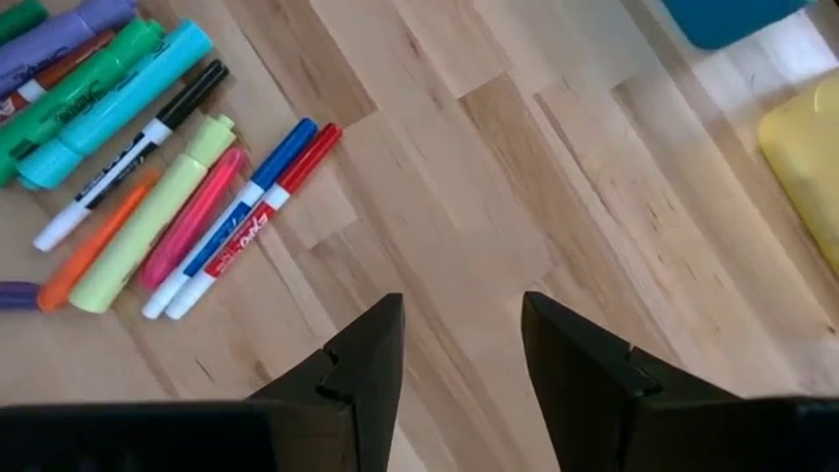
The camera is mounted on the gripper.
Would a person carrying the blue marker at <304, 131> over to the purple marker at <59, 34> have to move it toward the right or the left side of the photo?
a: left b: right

a: left

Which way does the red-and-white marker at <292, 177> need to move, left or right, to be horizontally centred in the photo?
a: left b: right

b: right

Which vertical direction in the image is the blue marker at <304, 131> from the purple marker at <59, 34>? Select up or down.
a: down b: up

a: down

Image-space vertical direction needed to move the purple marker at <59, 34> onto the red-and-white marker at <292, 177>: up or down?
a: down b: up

a: down

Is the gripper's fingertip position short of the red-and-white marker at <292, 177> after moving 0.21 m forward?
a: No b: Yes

a: No

